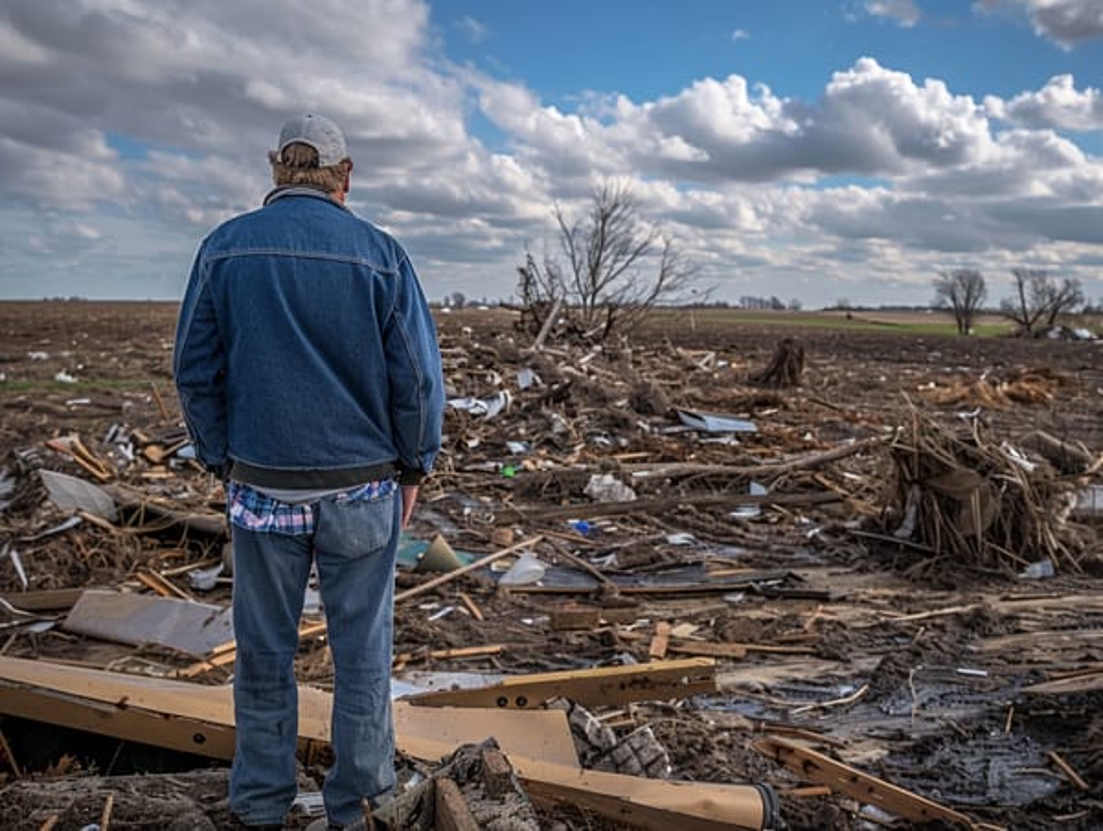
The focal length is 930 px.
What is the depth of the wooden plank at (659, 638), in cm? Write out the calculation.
Edges: (665, 621), (655, 660)
Actual size ≈ 25.3 cm
Apparent size = √((665 − 655)² + (660 − 621)²) = 40 px
Distance = focal length × actual size / apparent size = 930 × 25.3 / 40 = 588.2 cm
